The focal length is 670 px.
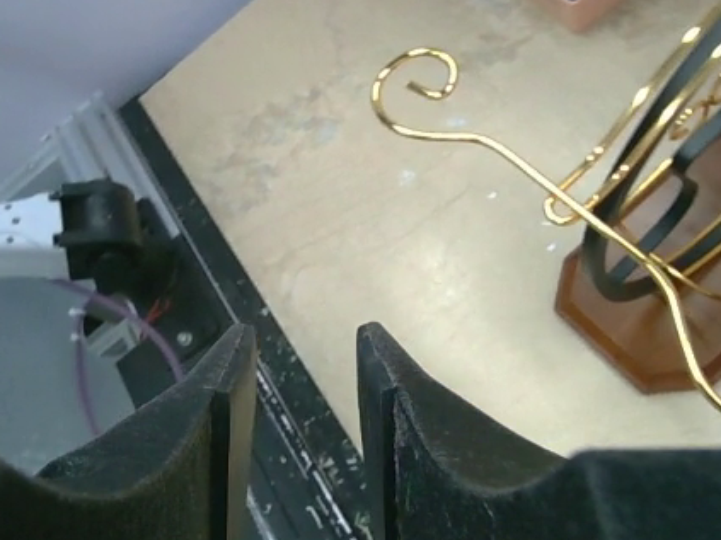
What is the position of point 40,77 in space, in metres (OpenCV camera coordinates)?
(-0.382, -0.229, 0.764)

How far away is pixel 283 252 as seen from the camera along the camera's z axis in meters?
0.658

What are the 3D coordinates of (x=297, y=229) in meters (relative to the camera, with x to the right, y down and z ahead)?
(-0.063, -0.040, 0.662)

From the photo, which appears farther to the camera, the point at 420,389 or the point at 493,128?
the point at 493,128

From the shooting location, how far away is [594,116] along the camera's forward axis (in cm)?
59.5

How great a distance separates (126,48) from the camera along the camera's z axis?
0.798 meters

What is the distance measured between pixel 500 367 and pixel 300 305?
0.192 metres

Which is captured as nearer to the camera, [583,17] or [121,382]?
[583,17]

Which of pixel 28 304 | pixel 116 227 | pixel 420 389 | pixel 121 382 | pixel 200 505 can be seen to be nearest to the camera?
pixel 200 505

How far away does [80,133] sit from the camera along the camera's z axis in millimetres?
812

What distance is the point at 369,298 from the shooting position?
1.999 feet

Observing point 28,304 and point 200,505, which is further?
point 28,304

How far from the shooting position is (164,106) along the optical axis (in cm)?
79.0

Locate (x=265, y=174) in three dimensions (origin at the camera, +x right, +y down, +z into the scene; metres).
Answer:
(-0.101, -0.100, 0.700)

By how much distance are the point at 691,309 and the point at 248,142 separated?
18.00 inches

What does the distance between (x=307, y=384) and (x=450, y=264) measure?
0.544ft

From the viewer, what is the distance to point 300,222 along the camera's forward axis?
2.178ft

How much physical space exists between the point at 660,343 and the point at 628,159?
242 millimetres

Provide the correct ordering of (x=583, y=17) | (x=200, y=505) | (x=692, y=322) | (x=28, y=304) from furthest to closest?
(x=28, y=304), (x=583, y=17), (x=692, y=322), (x=200, y=505)

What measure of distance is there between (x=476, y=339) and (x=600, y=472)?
1.759 ft

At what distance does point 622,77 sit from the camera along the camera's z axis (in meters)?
0.599

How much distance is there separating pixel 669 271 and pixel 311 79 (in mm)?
416

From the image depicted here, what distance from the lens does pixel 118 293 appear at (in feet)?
2.068
